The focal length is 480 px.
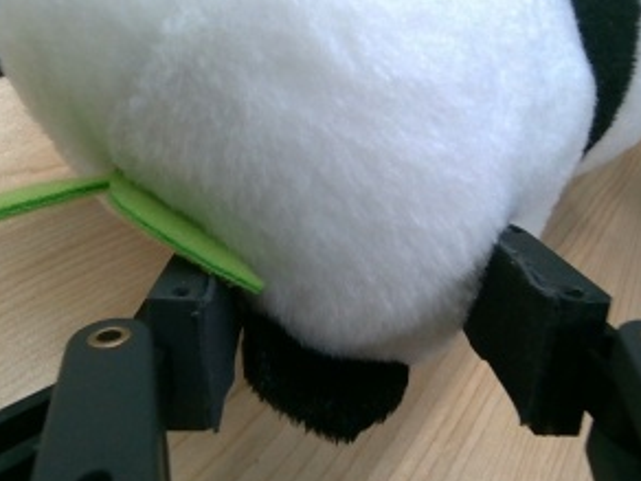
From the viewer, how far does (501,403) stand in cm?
16.6

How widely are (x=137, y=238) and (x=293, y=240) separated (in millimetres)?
88

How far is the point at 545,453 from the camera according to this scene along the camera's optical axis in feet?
0.528

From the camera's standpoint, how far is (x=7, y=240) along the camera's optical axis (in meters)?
0.143

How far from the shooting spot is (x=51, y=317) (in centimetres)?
13.4

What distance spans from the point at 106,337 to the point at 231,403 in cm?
7.6

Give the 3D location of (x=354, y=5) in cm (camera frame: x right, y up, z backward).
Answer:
(0.6, 4.1, -8.3)

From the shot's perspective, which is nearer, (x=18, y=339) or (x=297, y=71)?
(x=297, y=71)

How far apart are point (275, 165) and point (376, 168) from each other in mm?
18

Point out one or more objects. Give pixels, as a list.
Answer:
- green leaf (60, 194)

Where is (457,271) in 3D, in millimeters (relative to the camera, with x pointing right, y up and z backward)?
(24, -5, -85)

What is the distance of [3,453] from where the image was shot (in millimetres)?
61

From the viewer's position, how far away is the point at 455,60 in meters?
0.090

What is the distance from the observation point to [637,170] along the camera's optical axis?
0.958 ft

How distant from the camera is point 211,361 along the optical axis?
0.245 feet

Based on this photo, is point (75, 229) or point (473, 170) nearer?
point (473, 170)

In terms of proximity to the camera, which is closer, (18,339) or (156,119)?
(156,119)

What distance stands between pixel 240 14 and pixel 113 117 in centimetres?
3.1
